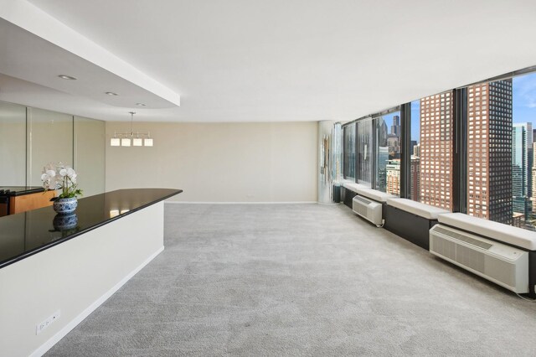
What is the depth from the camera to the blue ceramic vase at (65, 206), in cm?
254.9
